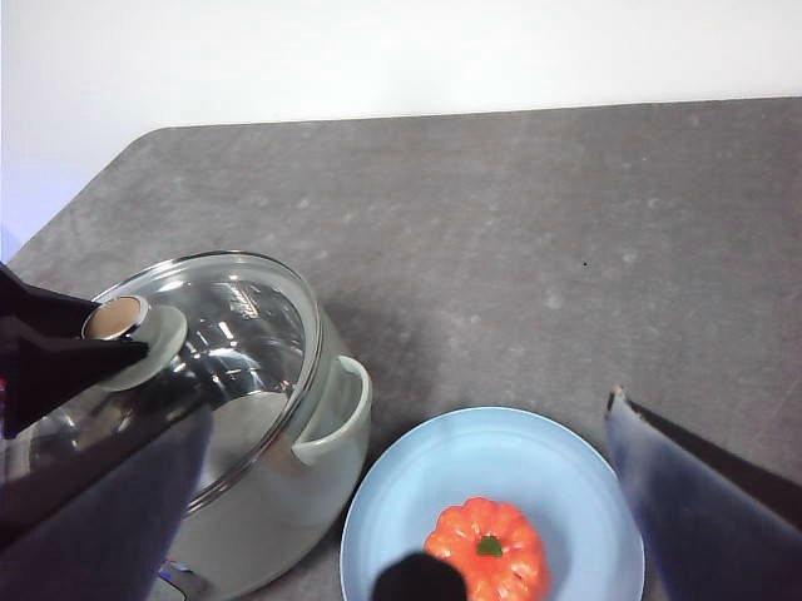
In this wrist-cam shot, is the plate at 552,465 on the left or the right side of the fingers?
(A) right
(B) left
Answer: A
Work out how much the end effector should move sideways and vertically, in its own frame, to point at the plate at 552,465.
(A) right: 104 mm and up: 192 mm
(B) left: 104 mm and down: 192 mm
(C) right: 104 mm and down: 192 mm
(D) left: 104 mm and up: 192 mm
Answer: C
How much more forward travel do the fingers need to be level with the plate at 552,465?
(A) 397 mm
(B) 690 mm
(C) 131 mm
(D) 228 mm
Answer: D
